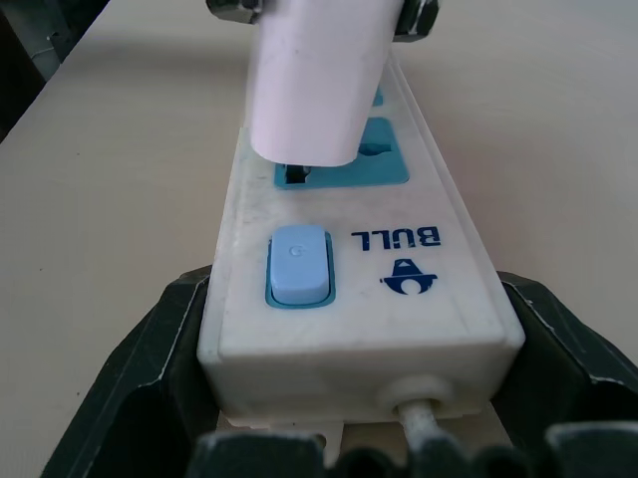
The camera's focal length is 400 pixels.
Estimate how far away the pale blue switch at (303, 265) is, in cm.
7.6
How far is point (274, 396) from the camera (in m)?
0.071
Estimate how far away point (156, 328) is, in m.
0.066
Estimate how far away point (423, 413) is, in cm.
7.1
